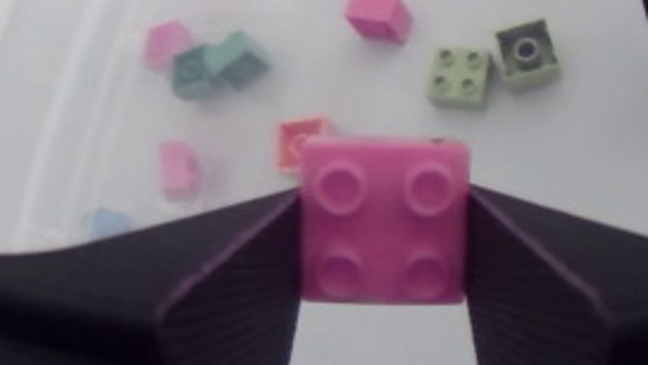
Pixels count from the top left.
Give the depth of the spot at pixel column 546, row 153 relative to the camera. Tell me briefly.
276 mm, roughly.
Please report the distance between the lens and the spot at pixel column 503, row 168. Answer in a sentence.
I'd estimate 285 mm.
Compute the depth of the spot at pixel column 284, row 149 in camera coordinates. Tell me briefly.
Maybe 326 mm.
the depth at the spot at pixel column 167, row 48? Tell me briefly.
Around 244 mm.
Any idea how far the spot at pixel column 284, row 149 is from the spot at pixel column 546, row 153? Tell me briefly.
About 152 mm, straight-line.
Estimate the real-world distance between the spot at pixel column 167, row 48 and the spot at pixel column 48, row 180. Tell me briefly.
approx 93 mm
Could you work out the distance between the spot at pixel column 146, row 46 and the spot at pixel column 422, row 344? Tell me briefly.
Somewhere around 206 mm.
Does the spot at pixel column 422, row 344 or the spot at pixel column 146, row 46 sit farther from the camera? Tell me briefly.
Farther: the spot at pixel column 422, row 344
